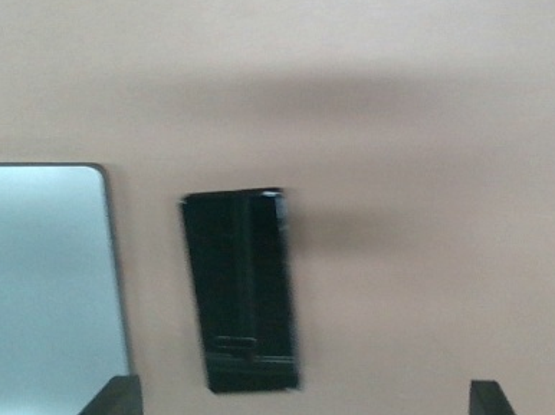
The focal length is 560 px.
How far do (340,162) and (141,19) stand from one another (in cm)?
15.9

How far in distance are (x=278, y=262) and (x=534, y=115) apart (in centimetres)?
20.4

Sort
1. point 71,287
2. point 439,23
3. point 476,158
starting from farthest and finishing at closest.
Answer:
point 71,287 > point 476,158 > point 439,23

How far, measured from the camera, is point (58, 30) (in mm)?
375

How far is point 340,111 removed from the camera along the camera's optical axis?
1.211 feet

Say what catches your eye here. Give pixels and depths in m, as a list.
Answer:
- phone (242, 290): 0.410 m

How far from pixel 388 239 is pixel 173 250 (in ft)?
0.509

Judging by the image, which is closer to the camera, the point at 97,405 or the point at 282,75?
the point at 97,405

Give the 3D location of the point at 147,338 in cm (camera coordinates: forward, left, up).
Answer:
(43.7, 9.7, -9.8)

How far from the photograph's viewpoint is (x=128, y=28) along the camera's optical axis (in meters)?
0.369

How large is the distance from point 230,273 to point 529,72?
248 mm

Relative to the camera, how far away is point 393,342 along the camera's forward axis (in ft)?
1.365

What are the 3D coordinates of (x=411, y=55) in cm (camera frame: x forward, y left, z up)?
(35.3, -8.8, 10.0)

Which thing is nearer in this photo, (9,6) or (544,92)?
(544,92)

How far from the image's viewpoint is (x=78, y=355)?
0.437 metres

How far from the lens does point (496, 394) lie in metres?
0.131

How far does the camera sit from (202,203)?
15.50 inches

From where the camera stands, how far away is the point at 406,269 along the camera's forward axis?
0.398m
